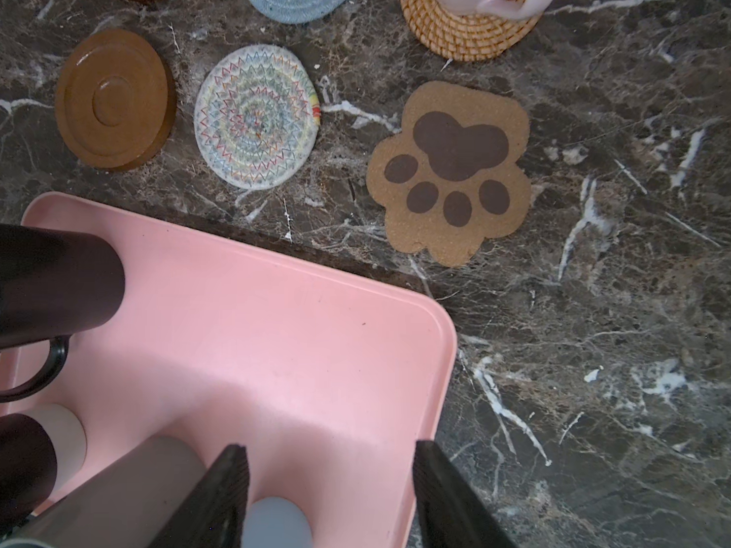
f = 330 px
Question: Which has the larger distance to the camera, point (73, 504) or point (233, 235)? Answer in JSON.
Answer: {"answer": "point (233, 235)"}

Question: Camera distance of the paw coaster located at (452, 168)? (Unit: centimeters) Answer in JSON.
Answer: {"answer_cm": 25.2}

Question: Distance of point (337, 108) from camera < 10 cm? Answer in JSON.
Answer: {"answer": false}

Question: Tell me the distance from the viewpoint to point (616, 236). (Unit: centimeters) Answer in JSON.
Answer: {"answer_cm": 25.5}

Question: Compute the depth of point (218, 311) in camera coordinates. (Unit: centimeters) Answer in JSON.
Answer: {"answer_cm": 26.6}

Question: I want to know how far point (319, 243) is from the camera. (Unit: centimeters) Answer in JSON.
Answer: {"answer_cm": 26.4}

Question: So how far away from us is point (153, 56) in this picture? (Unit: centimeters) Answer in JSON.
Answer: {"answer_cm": 25.5}

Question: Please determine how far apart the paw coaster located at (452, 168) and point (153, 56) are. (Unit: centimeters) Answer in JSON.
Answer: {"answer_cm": 25.6}

